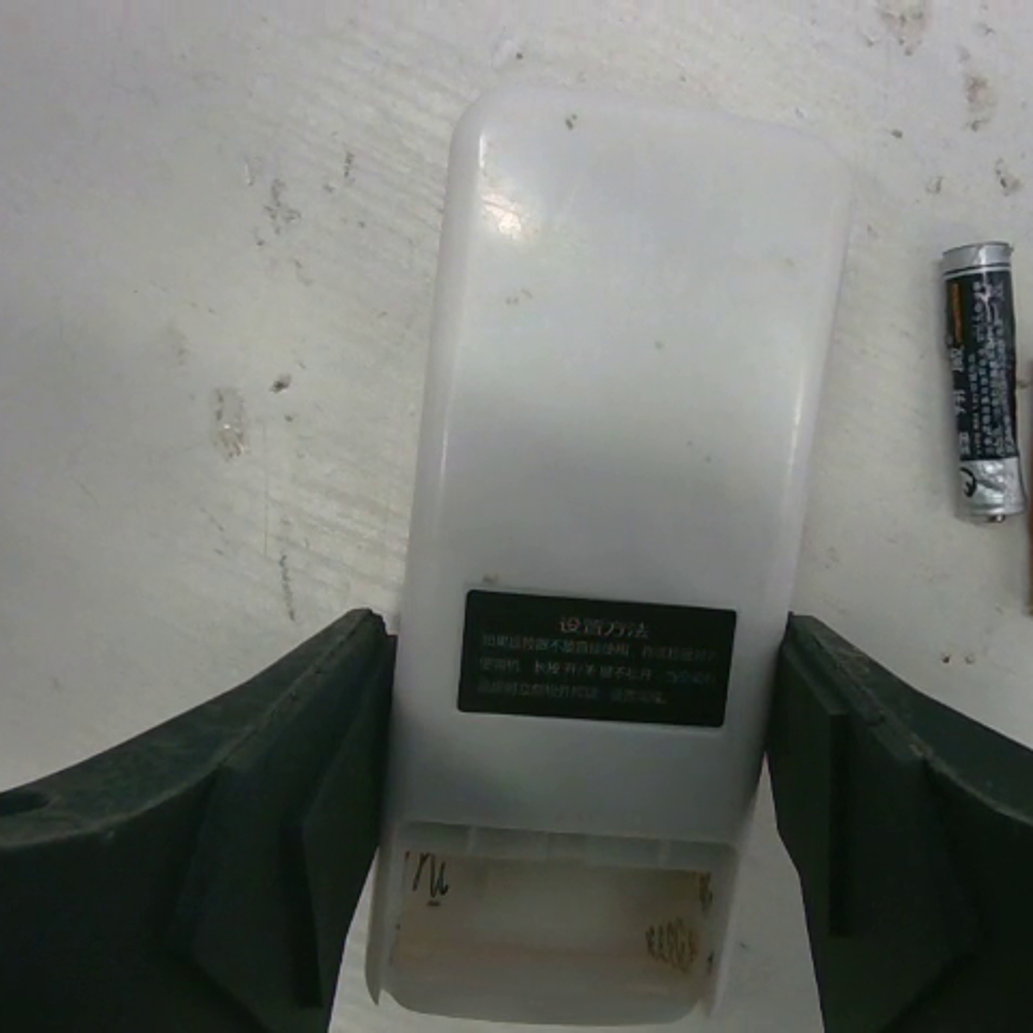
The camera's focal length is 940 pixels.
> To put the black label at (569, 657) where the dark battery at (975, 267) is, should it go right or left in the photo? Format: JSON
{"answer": "right"}
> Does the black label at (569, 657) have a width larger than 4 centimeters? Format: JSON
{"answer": false}
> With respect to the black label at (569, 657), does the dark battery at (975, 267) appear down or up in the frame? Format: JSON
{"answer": "up"}
